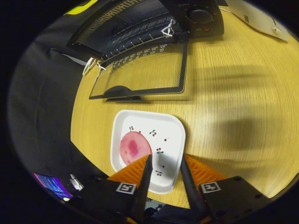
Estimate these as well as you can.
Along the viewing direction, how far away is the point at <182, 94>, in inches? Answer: About 6.4 in.
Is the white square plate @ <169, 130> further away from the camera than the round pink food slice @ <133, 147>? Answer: No.
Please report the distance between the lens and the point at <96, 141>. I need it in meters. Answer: I'd estimate 0.314 m.
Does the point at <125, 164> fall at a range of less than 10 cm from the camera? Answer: No.
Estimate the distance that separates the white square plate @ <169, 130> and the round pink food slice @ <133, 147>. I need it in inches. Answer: It's about 3.2 in.
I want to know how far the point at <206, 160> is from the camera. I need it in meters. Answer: That's 0.125 m.
